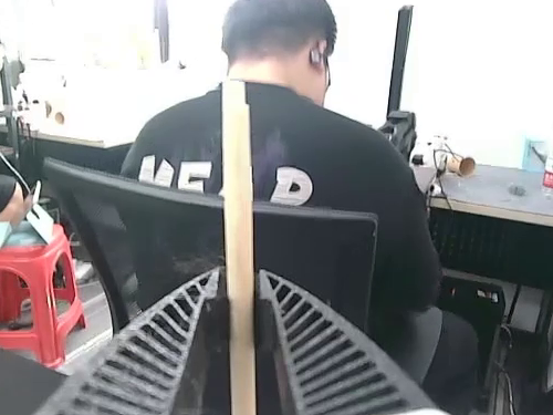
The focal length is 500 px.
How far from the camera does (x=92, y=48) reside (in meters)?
2.446

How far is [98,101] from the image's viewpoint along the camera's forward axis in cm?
229.5

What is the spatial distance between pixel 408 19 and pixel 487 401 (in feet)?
3.921

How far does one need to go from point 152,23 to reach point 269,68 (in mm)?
1690

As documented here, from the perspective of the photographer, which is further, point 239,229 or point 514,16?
point 514,16

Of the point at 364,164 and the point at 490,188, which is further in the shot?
the point at 490,188

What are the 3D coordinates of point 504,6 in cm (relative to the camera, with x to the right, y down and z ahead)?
(67.1, -59.2, 147.3)

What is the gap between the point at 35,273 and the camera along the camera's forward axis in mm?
1518

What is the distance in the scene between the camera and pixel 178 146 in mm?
740

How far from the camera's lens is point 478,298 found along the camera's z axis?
1.596m

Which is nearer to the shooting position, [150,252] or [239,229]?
[239,229]

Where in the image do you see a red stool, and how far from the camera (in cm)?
(19, 291), 175.9 cm

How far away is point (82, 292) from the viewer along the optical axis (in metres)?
1.986

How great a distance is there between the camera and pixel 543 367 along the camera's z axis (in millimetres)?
1581

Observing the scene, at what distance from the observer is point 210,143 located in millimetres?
724

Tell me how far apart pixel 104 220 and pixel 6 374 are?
21.1 centimetres

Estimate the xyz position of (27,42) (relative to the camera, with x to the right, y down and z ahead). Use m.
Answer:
(-1.333, -0.881, 2.663)

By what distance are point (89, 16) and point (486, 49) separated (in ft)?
6.005

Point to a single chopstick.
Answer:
[236, 156]
